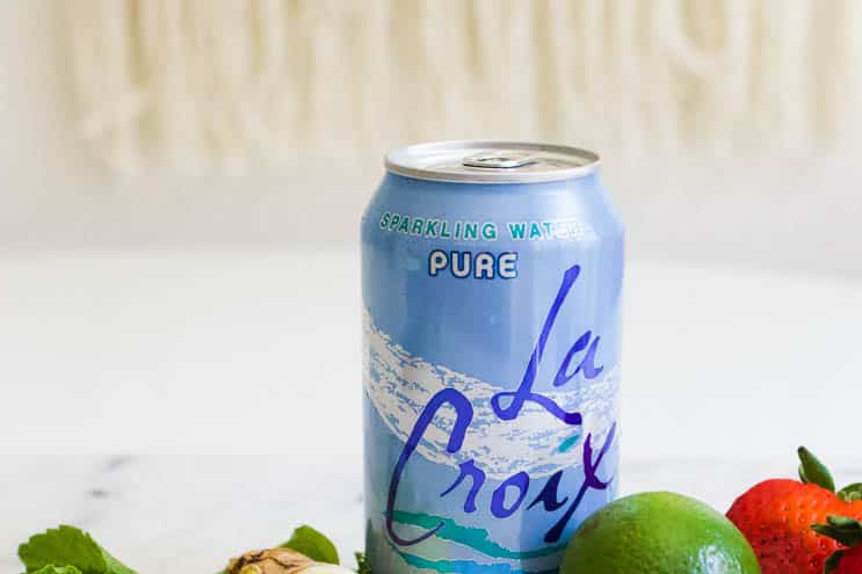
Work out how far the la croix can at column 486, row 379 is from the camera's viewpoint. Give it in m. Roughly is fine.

0.58 m

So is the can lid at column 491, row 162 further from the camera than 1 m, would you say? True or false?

false

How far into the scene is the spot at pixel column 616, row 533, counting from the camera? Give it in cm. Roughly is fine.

56 cm

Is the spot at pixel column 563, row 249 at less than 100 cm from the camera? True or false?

true

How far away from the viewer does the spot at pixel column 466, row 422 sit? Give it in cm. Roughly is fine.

58 cm

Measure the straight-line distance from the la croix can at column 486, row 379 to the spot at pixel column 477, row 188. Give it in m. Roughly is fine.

0.05 m

